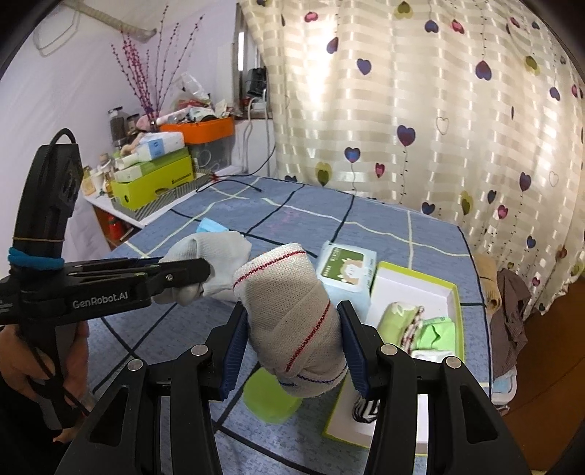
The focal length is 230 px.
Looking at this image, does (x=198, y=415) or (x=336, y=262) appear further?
(x=336, y=262)

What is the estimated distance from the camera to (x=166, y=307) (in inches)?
12.12

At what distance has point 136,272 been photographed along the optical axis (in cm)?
11.1

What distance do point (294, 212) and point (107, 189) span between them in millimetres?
781

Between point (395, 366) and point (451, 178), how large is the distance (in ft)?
2.261

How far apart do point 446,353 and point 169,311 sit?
1.270 feet

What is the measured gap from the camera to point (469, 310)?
0.969 ft

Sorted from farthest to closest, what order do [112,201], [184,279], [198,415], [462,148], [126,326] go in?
[112,201], [462,148], [126,326], [184,279], [198,415]

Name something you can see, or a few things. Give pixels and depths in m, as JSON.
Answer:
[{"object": "green-rimmed box", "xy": [452, 292], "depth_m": 0.314}, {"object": "folded green cloths", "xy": [436, 336], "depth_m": 0.246}, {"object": "bandage roll", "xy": [292, 314], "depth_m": 0.096}]

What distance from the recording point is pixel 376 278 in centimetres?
36.0

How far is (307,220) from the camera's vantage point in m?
0.517

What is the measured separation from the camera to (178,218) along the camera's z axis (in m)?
0.517

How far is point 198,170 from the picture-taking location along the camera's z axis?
2.496 feet

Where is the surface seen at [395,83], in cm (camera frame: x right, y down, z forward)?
(29.7, -47.3, 46.5)

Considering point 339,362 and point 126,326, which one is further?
point 126,326

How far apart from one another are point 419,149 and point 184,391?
2.344ft

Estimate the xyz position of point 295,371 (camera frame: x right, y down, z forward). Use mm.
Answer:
(2, 57, 93)

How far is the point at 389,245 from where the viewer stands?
0.447 m
